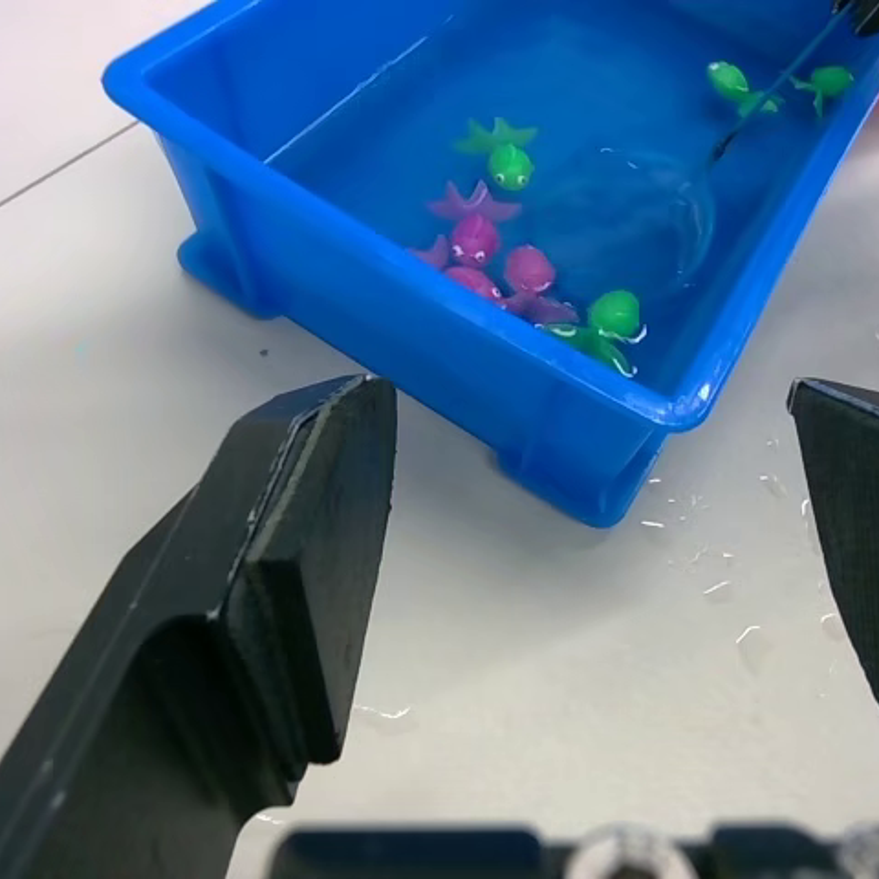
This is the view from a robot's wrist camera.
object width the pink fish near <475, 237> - 1.8 cm
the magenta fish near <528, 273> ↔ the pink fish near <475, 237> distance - 2.6 cm
